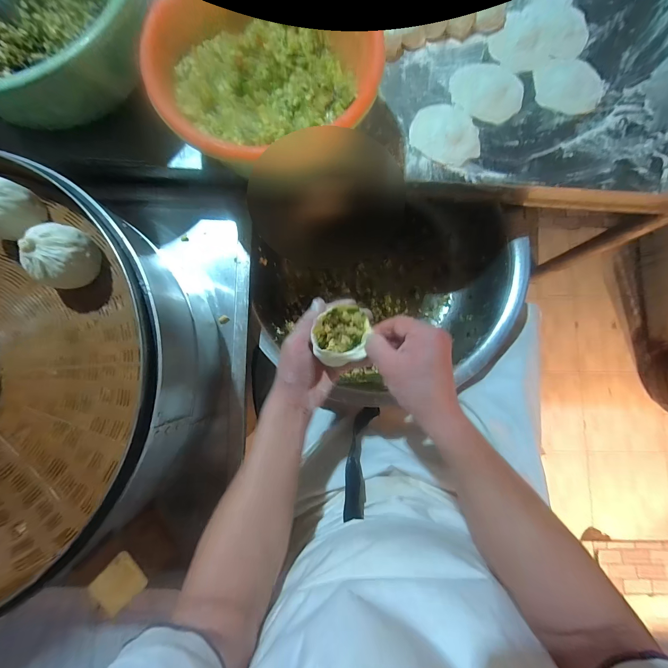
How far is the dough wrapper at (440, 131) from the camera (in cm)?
44.7
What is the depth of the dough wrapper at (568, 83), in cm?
45.7
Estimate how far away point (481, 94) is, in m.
0.45
